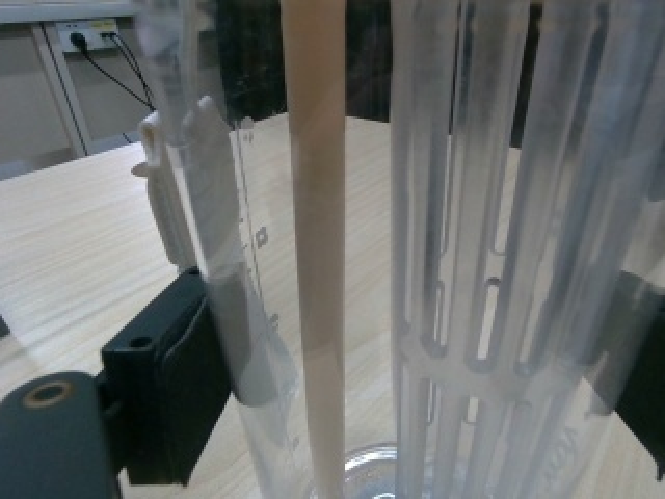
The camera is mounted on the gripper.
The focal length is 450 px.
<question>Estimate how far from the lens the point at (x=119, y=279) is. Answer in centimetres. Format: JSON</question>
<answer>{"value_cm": 26.1}</answer>
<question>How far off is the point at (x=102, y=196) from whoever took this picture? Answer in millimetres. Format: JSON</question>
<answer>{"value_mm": 361}</answer>
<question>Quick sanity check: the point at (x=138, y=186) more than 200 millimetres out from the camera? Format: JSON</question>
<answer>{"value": true}</answer>
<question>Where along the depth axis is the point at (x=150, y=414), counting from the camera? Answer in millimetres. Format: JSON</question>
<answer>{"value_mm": 69}</answer>
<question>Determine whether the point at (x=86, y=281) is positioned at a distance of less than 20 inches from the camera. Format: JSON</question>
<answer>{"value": true}</answer>
